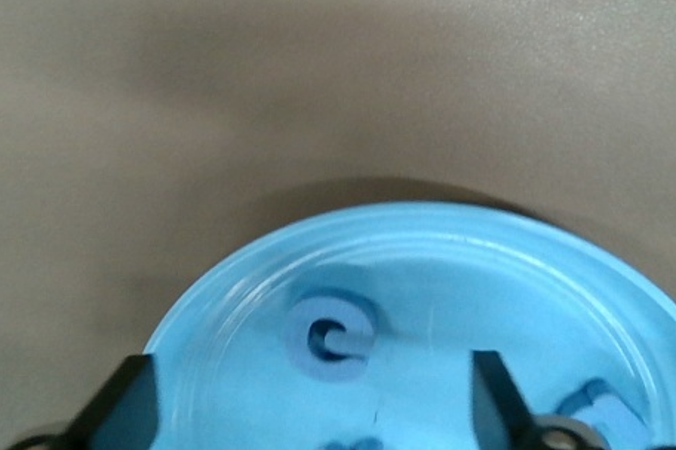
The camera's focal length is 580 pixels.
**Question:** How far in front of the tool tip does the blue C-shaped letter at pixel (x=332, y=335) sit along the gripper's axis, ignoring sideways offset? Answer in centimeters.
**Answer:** 2.8cm

